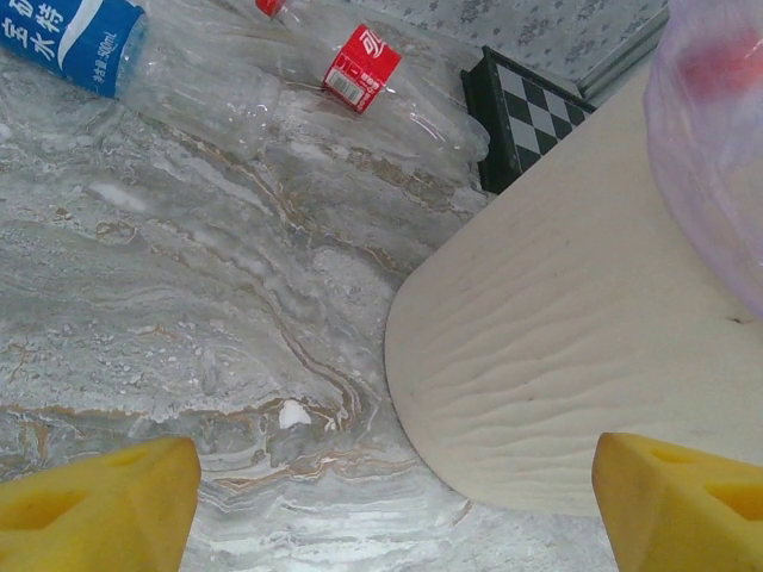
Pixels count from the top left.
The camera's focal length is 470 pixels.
**Determine whether the blue label seen at (75, 38) is within 60 centimeters of the end-effector fingertips.**
yes

**Determine whether the red label seen at (364, 64) is within 20 centimeters of the end-effector fingertips.**
no

**Determine whether the blue-capped bottle is within 60 centimeters of the end-effector fingertips.**
yes

